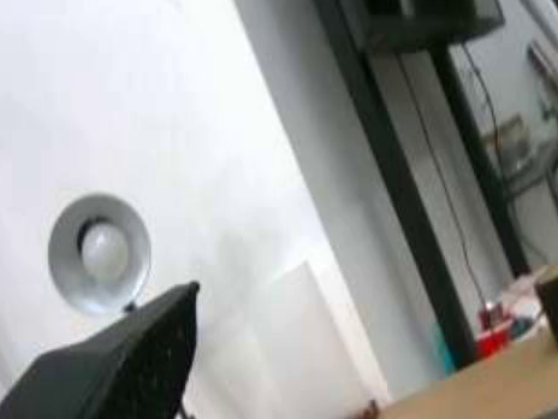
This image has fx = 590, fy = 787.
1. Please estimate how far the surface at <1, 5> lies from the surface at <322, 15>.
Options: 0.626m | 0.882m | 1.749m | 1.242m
0.626m
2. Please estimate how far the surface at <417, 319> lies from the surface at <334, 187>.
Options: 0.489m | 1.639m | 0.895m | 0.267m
0.267m
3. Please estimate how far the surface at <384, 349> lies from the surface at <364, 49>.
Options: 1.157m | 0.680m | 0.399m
0.399m
